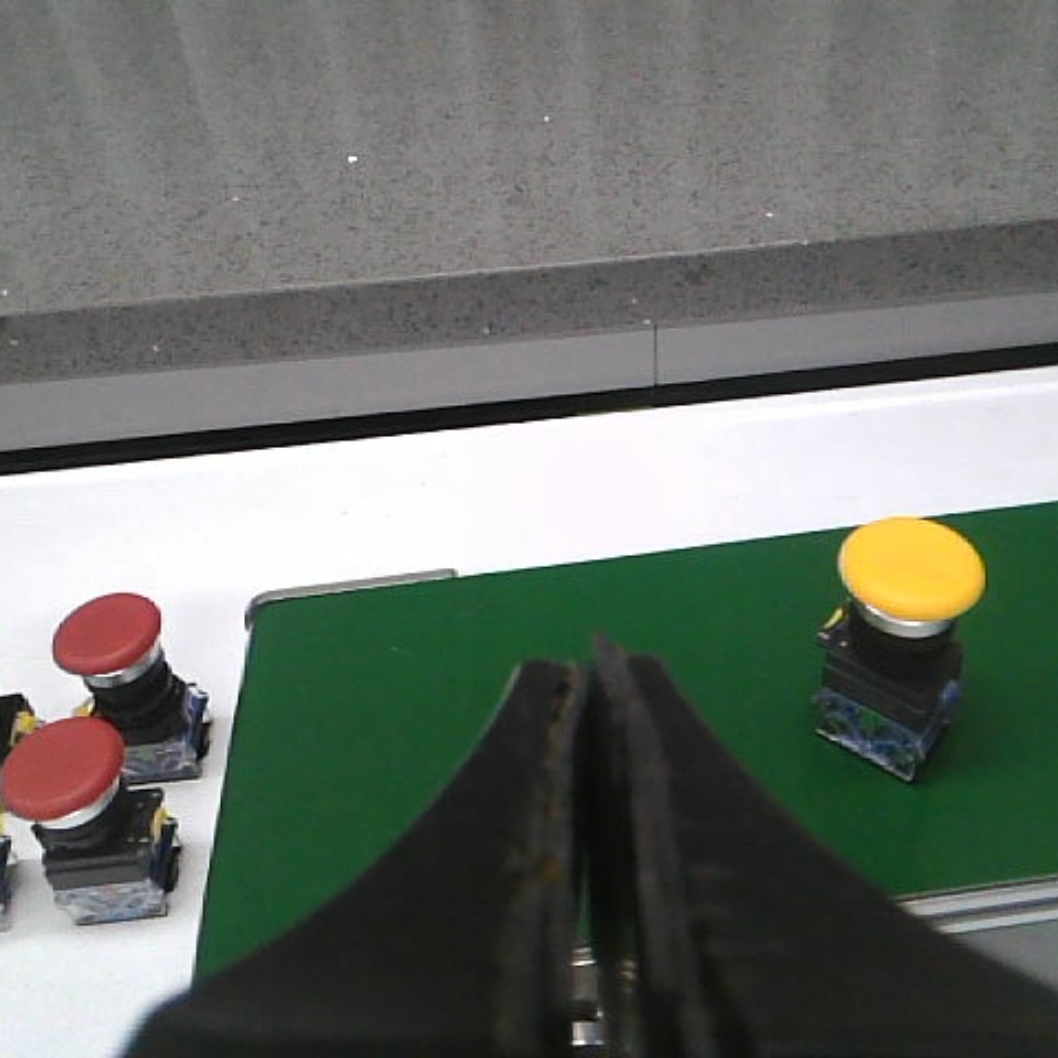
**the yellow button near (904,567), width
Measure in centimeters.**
3.9

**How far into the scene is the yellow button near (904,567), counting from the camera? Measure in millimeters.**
305

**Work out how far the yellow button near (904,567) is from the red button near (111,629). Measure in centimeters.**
27.6

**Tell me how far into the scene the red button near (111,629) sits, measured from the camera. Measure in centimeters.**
39.2

